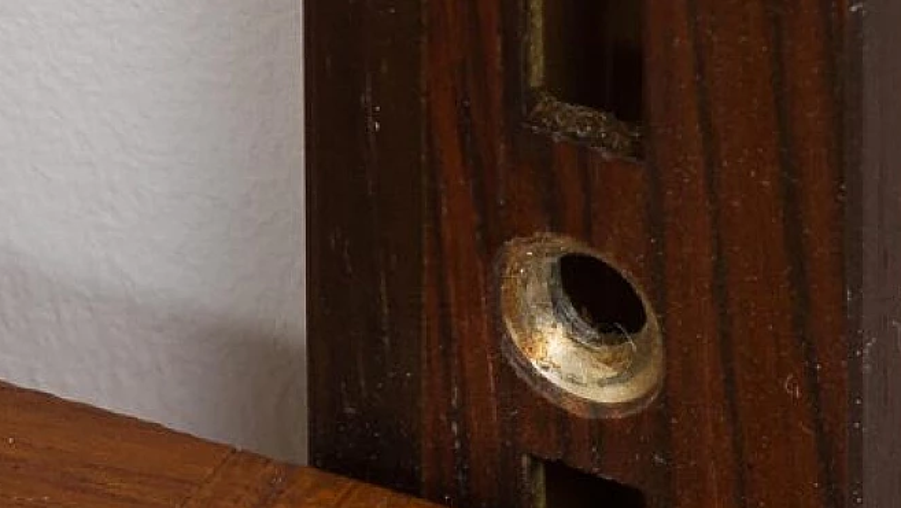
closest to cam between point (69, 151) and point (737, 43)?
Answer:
point (737, 43)
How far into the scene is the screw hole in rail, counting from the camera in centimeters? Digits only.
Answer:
23.3
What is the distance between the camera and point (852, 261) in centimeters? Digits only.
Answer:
21.8
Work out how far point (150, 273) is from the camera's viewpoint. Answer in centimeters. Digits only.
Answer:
26.3
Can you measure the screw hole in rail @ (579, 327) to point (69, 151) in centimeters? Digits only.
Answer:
4.3
